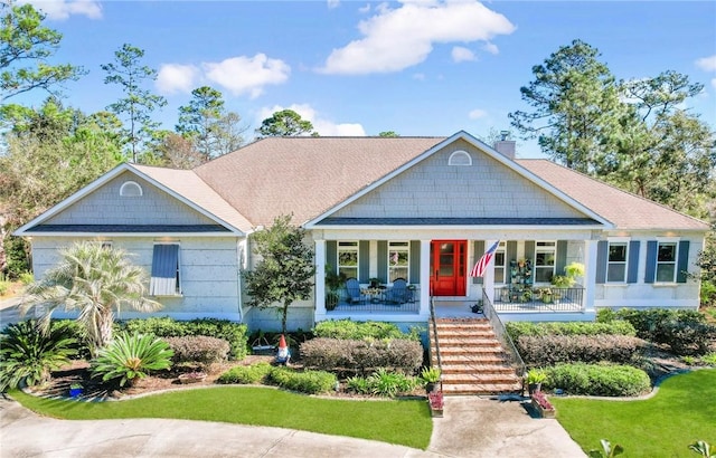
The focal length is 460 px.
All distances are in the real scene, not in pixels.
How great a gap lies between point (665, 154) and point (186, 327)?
32137mm

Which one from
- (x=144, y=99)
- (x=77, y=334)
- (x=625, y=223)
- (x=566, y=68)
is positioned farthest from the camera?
(x=144, y=99)

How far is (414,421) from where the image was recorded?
11.1 m

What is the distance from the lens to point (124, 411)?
11648 millimetres

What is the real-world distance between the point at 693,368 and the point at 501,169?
8808mm

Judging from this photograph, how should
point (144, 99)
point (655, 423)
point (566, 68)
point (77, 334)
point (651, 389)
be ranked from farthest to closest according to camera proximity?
point (144, 99) → point (566, 68) → point (77, 334) → point (651, 389) → point (655, 423)

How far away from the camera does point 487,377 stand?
13.4 m

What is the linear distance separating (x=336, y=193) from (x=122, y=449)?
12.5m

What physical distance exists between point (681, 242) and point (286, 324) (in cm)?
1611

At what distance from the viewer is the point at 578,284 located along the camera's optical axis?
60.7 ft

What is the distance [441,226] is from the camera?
16219mm

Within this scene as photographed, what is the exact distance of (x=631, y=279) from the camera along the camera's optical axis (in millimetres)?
18297

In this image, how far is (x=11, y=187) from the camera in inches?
1118

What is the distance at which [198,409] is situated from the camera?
11.7 meters

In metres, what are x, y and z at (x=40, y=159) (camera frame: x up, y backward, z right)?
(4.67, -30.44, -21.19)

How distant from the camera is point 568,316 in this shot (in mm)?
16672

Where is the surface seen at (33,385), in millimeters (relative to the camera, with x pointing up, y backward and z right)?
(-4504, -13055, -9313)

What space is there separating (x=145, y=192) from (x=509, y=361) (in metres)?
13.6

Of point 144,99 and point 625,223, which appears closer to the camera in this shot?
point 625,223

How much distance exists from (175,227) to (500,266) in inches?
506

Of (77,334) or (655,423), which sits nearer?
(655,423)

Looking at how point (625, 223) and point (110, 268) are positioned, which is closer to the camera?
point (110, 268)

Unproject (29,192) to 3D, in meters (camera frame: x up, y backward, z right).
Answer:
(2.29, -28.67, -20.67)
